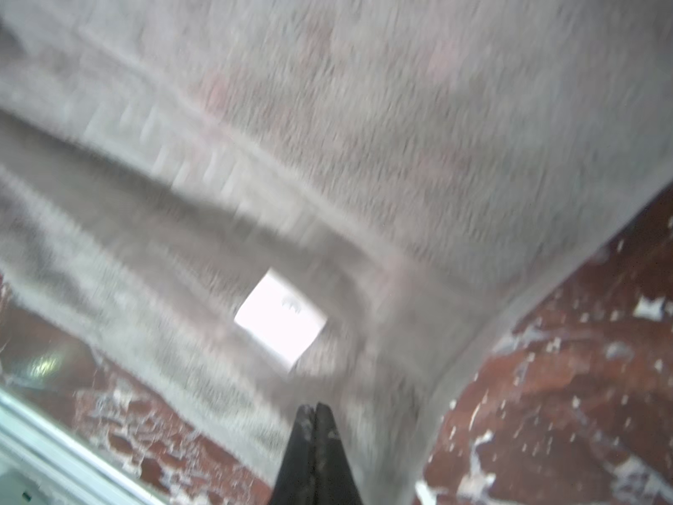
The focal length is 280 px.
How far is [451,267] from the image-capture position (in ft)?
0.444

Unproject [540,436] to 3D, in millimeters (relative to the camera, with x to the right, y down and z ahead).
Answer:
(113, 96, 169)

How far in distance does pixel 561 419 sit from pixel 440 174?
145mm

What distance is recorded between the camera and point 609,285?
0.467 feet

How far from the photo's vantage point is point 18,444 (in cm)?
22.4

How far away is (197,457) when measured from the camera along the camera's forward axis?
20.4cm

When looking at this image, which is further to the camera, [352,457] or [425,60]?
[352,457]

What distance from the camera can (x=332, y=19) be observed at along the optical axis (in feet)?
0.389

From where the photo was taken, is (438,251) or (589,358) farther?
(589,358)

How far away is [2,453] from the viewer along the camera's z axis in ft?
0.745

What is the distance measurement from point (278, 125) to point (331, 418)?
0.110m

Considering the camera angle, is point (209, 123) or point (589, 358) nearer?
point (209, 123)

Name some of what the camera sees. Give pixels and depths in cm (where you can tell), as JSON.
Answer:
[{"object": "white label", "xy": [280, 321]}, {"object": "blurred grey towel", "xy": [398, 131], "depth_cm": 12.0}]

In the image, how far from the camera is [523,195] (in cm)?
12.2

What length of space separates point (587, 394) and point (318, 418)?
15.6 cm

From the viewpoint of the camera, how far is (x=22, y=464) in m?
0.228

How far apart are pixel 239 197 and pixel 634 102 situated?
156 mm

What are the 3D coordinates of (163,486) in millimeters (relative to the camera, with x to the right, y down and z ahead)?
(-141, 178, 218)
